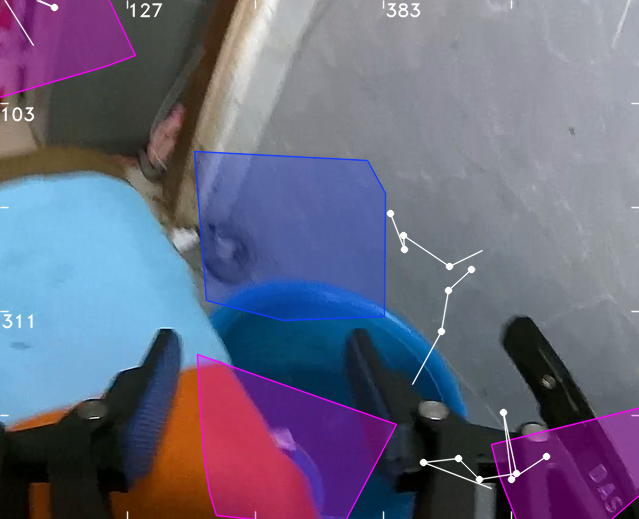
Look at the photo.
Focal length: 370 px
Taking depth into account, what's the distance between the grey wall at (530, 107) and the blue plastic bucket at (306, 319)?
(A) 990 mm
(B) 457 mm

(B)

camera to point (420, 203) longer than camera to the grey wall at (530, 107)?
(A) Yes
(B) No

(A)

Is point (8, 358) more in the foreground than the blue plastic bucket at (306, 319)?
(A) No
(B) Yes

(B)

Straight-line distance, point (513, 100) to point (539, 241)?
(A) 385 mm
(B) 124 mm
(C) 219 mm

(C)

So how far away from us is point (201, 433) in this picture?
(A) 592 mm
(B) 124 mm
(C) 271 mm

(B)

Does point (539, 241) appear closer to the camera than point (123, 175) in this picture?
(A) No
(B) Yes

(A)

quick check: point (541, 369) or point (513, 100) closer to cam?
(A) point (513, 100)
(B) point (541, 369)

(B)

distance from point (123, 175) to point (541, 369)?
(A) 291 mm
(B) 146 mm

(A)

